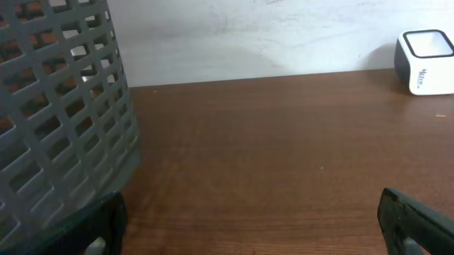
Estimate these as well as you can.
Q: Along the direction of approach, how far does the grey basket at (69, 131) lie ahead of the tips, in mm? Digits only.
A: 145
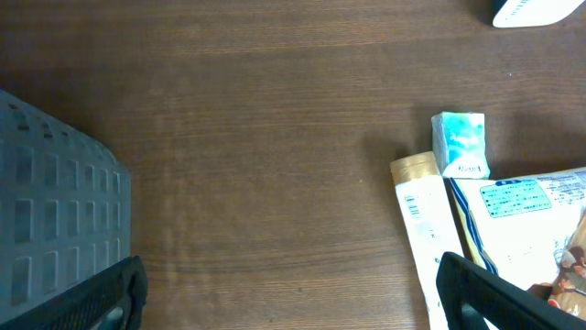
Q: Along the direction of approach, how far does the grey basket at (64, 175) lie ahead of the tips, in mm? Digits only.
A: 131
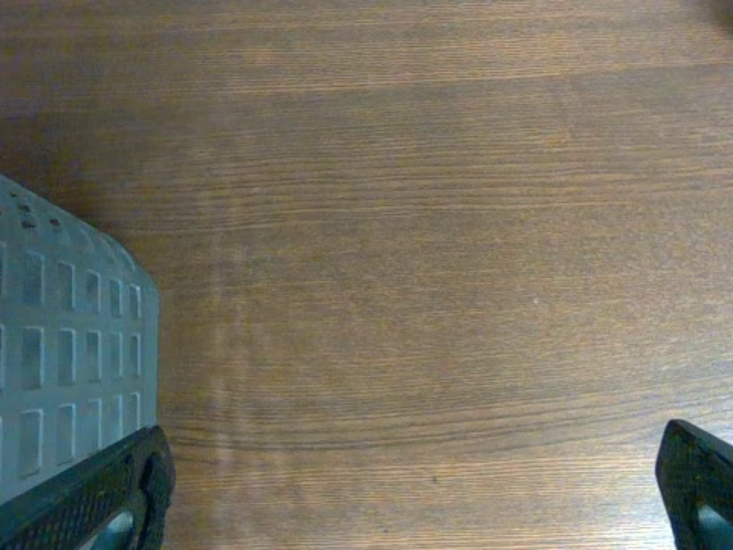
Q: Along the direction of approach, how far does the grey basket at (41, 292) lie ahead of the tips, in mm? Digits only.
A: 124
